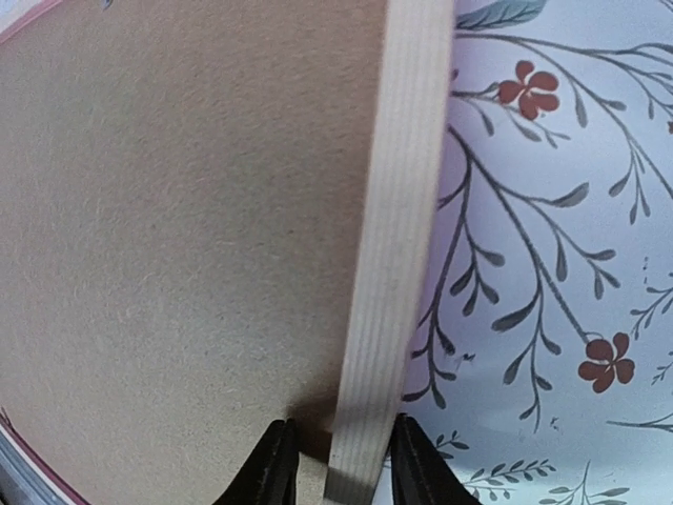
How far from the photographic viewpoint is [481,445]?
3.55 inches

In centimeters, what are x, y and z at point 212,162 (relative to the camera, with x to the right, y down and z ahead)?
(-3.5, -2.4, 9.4)

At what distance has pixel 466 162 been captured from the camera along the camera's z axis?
0.269ft

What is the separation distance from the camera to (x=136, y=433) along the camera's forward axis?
12.0cm

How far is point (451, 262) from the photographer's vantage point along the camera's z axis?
0.086 metres

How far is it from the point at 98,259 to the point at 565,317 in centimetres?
15.1

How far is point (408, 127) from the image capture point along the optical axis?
0.245ft

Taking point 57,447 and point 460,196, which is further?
point 57,447

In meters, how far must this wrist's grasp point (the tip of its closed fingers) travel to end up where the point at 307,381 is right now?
0.019

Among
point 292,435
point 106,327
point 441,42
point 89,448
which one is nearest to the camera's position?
point 441,42

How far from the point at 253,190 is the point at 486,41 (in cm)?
7.2

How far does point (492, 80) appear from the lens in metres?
0.077

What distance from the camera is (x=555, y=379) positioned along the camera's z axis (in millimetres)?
81

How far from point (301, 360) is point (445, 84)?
78 millimetres

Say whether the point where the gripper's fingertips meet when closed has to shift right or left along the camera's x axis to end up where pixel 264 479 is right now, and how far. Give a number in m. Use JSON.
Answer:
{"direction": "left", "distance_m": 0.017}

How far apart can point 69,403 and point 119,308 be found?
0.280ft

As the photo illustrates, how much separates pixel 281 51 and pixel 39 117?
12.5 centimetres

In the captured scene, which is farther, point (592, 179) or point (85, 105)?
point (85, 105)

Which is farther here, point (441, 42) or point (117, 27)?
point (117, 27)

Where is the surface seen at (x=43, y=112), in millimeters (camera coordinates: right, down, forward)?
(-132, -62, 114)

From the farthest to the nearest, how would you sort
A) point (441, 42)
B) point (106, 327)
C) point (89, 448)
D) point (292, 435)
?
1. point (89, 448)
2. point (106, 327)
3. point (292, 435)
4. point (441, 42)

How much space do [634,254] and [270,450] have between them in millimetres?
103

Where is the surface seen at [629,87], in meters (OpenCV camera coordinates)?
(0.076, -0.042, 0.065)

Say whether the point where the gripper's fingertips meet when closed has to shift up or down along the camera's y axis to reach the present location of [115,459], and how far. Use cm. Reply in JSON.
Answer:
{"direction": "down", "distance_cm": 4.9}

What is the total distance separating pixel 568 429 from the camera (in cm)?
8.1

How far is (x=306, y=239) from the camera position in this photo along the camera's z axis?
0.294 ft

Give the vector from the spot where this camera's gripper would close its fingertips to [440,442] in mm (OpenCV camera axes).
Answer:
(29, 5, 0)
